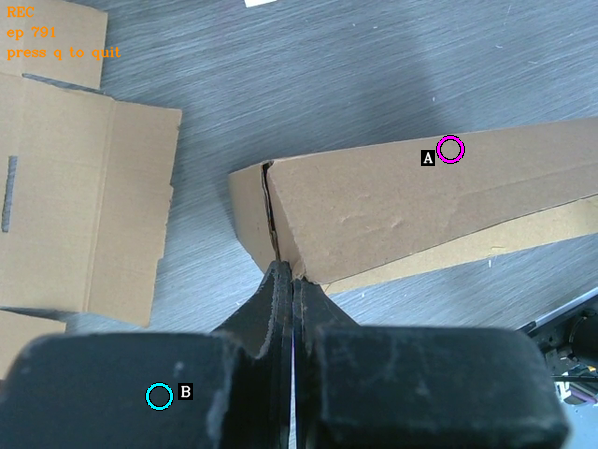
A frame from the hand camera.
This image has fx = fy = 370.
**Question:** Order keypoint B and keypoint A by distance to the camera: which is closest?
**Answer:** keypoint B

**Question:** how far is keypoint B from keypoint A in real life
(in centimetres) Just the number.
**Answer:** 16.9

